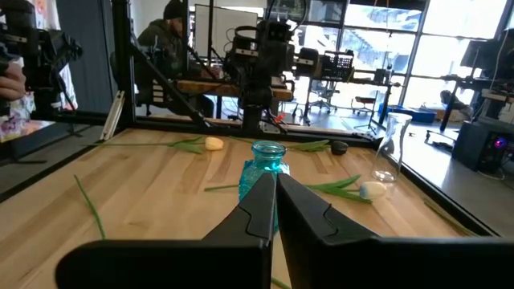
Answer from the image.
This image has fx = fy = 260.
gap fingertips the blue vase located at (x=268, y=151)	9.0 inches.
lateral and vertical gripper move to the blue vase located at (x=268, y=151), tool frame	Right 0.2 inches; down 2.9 inches.
